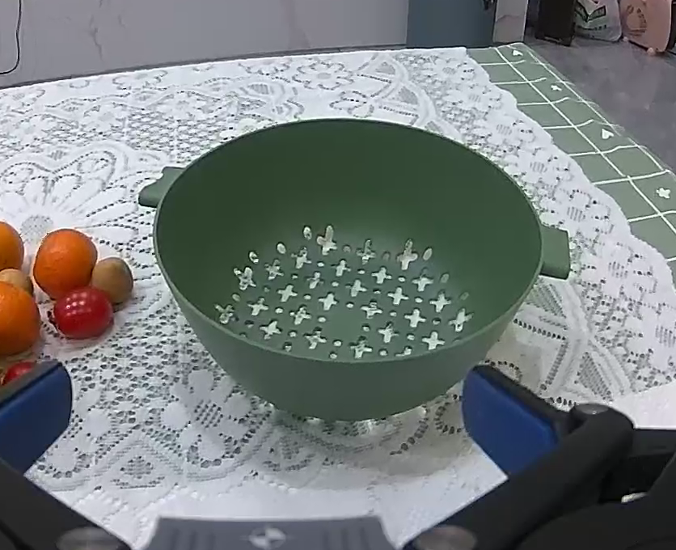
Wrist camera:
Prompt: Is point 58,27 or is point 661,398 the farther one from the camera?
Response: Point 58,27.

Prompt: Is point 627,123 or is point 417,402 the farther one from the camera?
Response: Point 627,123.

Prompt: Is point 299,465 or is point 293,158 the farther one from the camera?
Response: Point 293,158.

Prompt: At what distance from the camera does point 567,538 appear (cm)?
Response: 5.9 cm.

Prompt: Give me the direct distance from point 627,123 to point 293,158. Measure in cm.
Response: 142.1 cm.

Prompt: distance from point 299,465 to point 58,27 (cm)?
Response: 160.1 cm.

